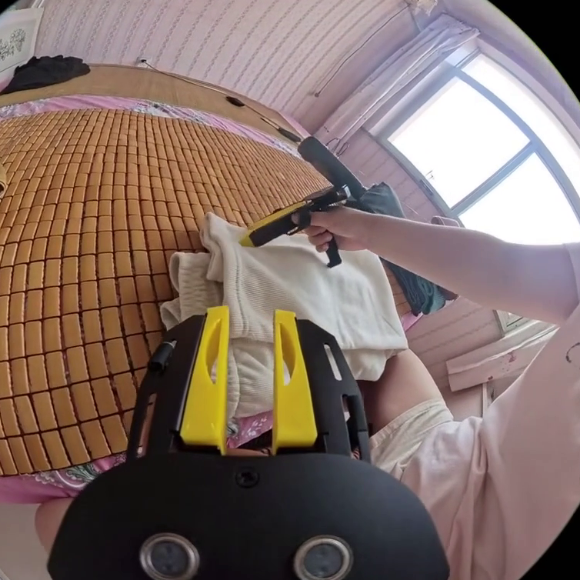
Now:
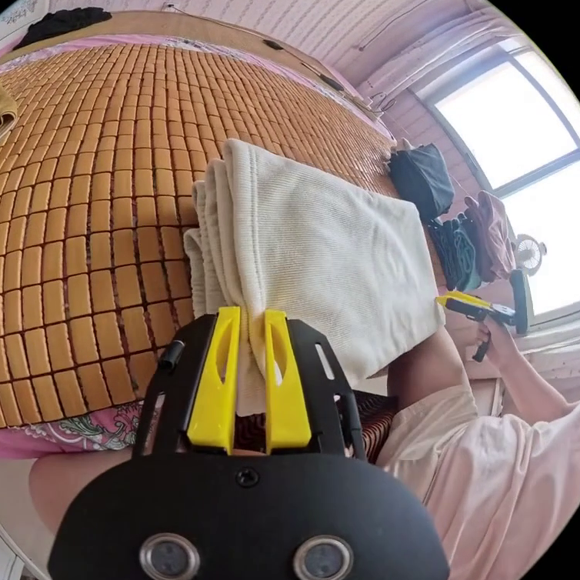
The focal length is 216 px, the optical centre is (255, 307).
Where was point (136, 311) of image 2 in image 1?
[125, 376]
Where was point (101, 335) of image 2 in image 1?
[98, 397]
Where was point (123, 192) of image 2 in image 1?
[107, 274]
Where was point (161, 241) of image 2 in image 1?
[142, 316]
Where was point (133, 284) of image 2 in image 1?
[121, 354]
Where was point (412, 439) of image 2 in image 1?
[384, 460]
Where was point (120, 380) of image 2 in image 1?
[116, 433]
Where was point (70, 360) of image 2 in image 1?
[73, 418]
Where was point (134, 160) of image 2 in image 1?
[113, 242]
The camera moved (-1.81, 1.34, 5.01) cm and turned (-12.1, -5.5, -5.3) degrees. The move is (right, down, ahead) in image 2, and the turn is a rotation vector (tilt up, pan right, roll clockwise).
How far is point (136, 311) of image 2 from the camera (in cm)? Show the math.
Same point in image 1: (125, 376)
Lens distortion: too large to triangulate
Depth by eye ≈ 17.6 cm
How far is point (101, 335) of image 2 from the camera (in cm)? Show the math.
Same point in image 1: (98, 397)
Lens distortion: too large to triangulate
Depth by eye ≈ 15.7 cm
